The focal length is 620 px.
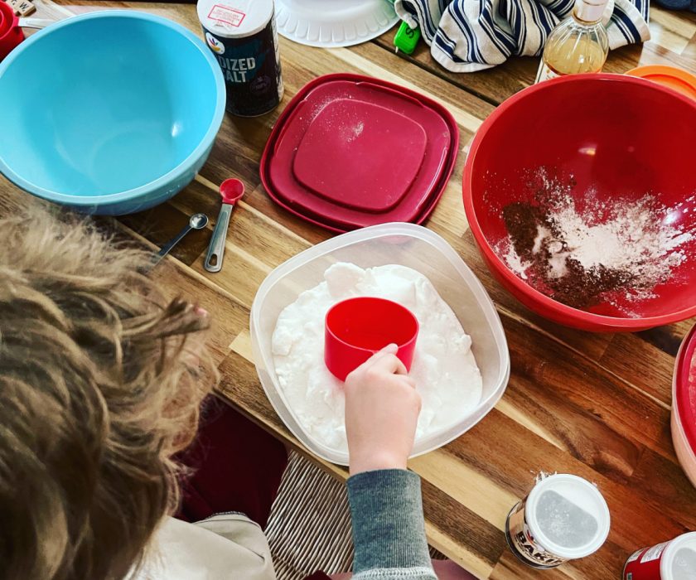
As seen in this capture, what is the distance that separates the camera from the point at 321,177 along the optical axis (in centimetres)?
87

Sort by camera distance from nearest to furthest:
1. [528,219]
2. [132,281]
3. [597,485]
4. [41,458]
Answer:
[41,458] < [132,281] < [597,485] < [528,219]

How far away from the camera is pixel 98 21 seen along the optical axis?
86 cm

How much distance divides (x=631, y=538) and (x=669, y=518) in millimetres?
49

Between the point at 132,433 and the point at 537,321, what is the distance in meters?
0.50

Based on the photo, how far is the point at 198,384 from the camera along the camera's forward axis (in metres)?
0.68

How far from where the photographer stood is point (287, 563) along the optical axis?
944 mm

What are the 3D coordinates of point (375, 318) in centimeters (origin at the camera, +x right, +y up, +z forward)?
(3, -4, 78)

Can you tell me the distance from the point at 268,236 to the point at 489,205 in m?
0.29

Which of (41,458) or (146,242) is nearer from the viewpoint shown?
(41,458)

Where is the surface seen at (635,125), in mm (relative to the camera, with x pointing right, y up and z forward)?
(374, 214, 812)

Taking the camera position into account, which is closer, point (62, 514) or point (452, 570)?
point (62, 514)

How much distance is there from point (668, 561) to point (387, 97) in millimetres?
680

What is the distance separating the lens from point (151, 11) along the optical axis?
1.00 meters

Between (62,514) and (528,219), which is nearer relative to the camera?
(62,514)

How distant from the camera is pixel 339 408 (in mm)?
745

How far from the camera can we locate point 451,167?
2.84 ft

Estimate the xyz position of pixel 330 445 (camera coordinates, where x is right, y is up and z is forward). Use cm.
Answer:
(-2, -18, 73)

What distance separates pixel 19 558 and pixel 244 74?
2.04 feet

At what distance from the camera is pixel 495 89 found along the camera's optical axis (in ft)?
3.06

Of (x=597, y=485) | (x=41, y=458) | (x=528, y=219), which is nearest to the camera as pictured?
(x=41, y=458)

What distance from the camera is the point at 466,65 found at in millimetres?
936

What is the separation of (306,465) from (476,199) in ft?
1.71
